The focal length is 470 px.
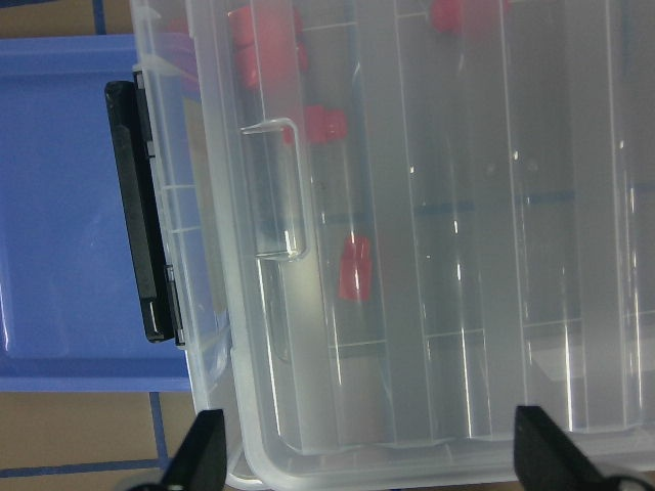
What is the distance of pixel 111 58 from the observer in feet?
1.443

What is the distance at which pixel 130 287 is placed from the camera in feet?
1.564

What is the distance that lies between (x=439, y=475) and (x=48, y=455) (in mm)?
438

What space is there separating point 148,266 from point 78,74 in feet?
0.821

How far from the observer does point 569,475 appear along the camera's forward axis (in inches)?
4.38

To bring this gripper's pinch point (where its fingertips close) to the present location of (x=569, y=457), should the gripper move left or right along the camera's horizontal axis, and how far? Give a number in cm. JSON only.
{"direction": "right", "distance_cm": 4.6}

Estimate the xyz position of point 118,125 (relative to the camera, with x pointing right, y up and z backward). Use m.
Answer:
(-0.141, 0.081, -0.315)

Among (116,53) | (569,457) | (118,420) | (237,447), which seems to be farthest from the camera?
(118,420)

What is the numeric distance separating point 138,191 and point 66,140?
8.01 inches

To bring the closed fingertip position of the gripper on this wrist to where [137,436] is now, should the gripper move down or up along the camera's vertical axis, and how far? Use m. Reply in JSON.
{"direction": "down", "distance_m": 0.141}

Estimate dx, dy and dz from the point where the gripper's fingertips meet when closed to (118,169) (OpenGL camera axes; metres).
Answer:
(-0.156, 0.111, -0.161)

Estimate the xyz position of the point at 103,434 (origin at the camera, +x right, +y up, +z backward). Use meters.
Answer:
(-0.238, -0.197, -0.499)

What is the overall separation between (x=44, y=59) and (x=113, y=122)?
0.651 feet

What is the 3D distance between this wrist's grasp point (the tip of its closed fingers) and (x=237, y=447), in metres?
0.169

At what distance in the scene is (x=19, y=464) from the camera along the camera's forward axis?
0.506m

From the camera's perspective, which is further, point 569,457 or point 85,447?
point 85,447

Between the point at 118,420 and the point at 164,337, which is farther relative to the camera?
the point at 118,420

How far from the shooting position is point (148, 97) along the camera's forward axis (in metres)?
0.291

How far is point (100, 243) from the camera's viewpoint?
18.61 inches

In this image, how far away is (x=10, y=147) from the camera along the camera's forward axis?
1.523ft

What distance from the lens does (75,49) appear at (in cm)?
43.5

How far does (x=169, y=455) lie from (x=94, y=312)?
17.0 centimetres

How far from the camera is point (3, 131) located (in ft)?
1.517

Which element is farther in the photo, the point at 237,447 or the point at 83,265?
the point at 83,265

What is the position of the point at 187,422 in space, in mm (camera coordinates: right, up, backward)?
(-148, -183, -494)

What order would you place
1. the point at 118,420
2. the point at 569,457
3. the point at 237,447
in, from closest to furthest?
the point at 569,457 < the point at 237,447 < the point at 118,420

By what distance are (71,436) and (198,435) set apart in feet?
1.529
